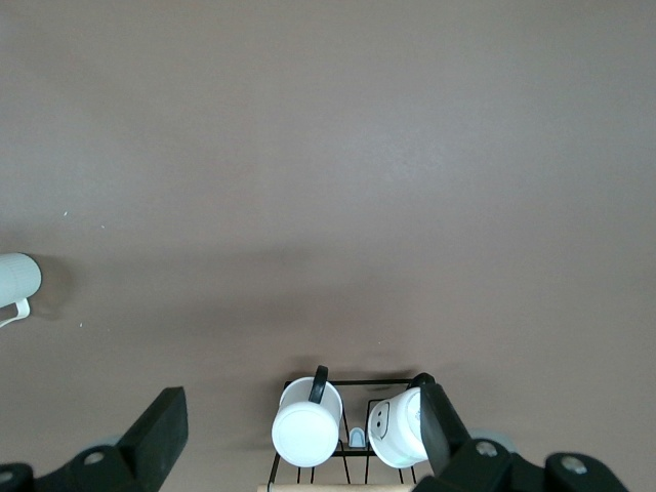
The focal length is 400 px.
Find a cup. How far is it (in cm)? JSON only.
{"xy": [305, 424], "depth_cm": 51.6}
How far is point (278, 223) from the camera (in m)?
0.616
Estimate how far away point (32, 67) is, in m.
0.598
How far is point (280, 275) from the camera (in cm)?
62.6
